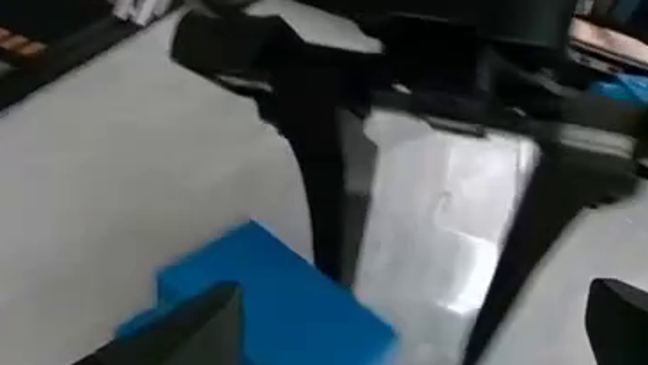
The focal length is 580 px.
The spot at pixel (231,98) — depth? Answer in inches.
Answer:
approx. 12.2 in
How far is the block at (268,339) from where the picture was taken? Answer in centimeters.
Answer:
approx. 14.7 cm
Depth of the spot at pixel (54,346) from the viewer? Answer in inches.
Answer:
approx. 6.9 in
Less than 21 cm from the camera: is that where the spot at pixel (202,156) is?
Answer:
no
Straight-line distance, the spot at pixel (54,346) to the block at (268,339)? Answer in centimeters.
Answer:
approx. 7.4 cm
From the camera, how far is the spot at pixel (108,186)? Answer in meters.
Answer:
approx. 0.238 m
